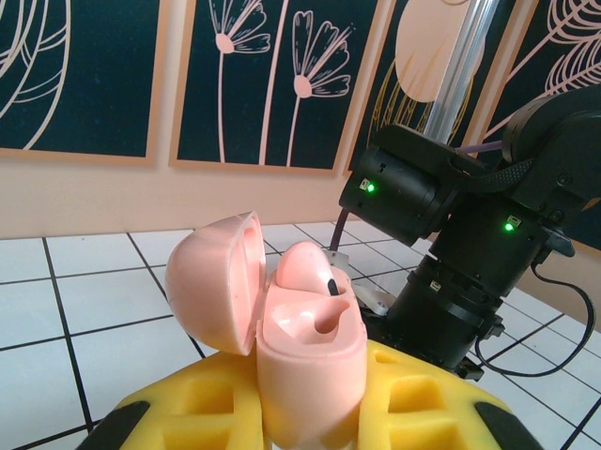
the depth at the salmon-pink charging case, in inches? The depth is 2.9 in.
Checking: how far is the lid from my camera right now, in inches? 2.4 in.
open gripper how much for the earbud, in inches? I'd put it at 0.5 in.
